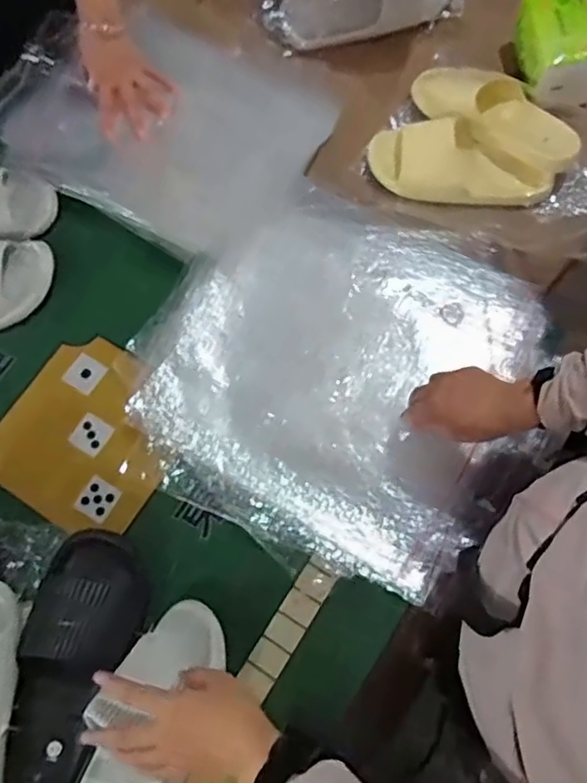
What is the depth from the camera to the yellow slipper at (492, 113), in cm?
80.3
